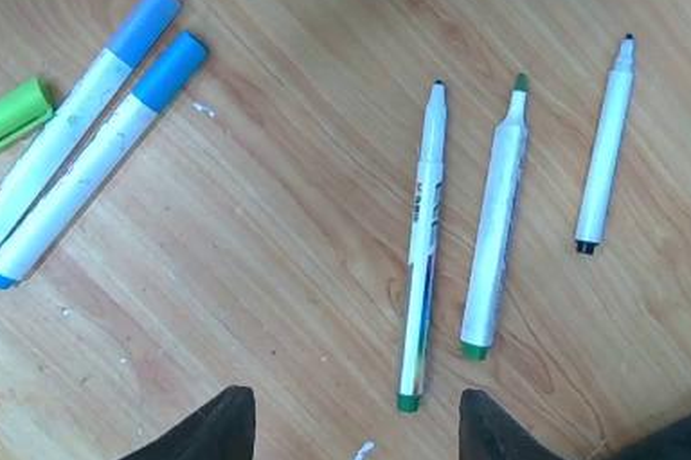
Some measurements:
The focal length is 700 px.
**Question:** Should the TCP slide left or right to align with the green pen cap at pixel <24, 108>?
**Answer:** left

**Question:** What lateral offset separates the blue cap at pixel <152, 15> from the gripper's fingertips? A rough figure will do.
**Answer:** left: 8 centimeters

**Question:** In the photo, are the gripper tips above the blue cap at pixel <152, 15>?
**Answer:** no

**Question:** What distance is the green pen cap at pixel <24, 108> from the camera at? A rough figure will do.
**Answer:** 26 centimeters

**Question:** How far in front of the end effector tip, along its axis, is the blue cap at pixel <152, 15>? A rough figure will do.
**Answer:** 17 centimeters

